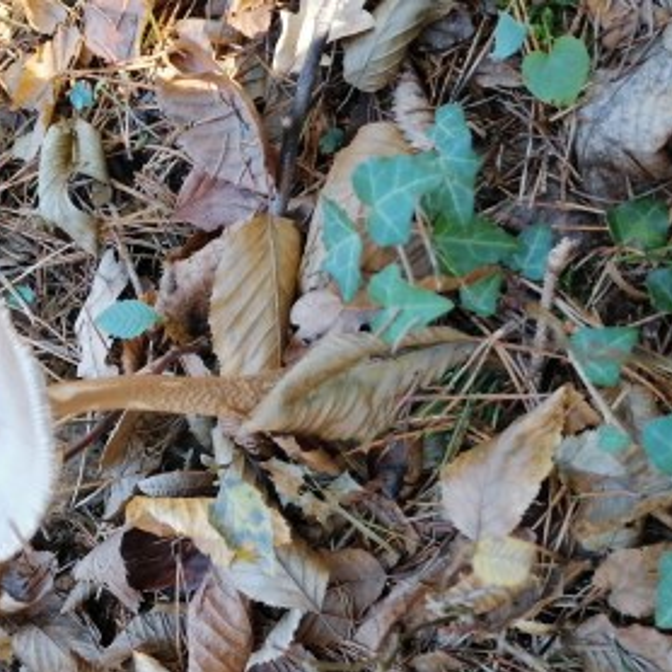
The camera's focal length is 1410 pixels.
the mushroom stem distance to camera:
43.9 cm
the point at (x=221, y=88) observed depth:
49.3 cm
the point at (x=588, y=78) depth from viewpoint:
43.4 cm
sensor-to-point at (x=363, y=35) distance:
46.8 cm
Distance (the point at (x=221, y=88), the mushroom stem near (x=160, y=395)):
12.1 cm
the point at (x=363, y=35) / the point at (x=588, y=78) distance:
7.8 cm
